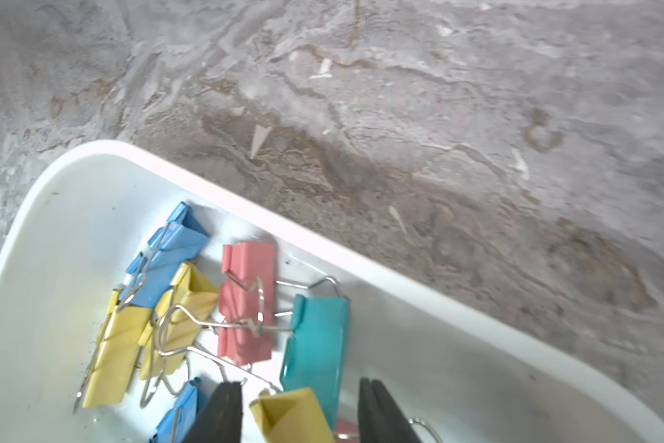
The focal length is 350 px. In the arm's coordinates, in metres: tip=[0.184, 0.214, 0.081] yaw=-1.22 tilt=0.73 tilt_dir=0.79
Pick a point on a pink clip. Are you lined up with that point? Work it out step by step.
Pink clip: at (247, 297)
Going straight down, the gripper lands at: (305, 398)
Offset right in the picture ≈ -0.045 m
Offset up in the picture ≈ 0.022 m
Picture right, in the arm's axes = (cos(yaw), sin(yaw)) = (cos(-1.22), sin(-1.22)) = (0.344, -0.939)
Picture up, in the arm's axes = (-sin(yaw), cos(yaw)) = (0.939, 0.344)
Move = offset right × picture right + offset up × picture up = -0.045 × (0.344, -0.939) + 0.022 × (0.939, 0.344) = (0.005, 0.050) m
Target = tip + move = (0.184, 0.214) + (0.005, 0.050) = (0.189, 0.264) m
Distance to move = √(0.005² + 0.050²) = 0.050 m
Lined up (within 0.02 m)? 0.050 ≥ 0.02, so no
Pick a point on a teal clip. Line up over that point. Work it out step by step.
Teal clip: at (317, 347)
Going straight down, the gripper lands at: (305, 398)
Offset right in the picture ≈ -0.013 m, after correcting for the viewing angle (in raw pixels, the point is right of the landing spot)
Offset up in the picture ≈ 0.003 m
Picture right, in the arm's axes = (cos(yaw), sin(yaw)) = (cos(-1.22), sin(-1.22)) = (0.344, -0.939)
Picture up, in the arm's axes = (-sin(yaw), cos(yaw)) = (0.939, 0.344)
Move = offset right × picture right + offset up × picture up = -0.013 × (0.344, -0.939) + 0.003 × (0.939, 0.344) = (-0.002, 0.013) m
Target = tip + move = (0.184, 0.214) + (-0.002, 0.013) = (0.182, 0.227) m
Distance to move = √((-0.002)² + 0.013²) = 0.013 m
Already lined up (within 0.02 m)? 0.013 < 0.02, so yes
